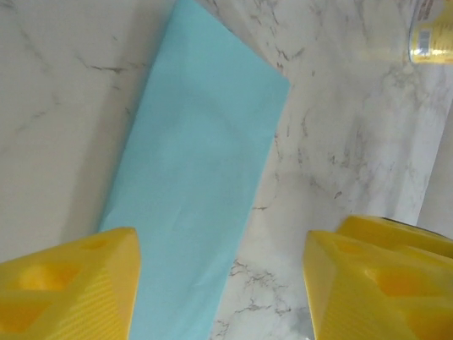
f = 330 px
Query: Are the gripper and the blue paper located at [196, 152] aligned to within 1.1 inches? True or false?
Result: True.
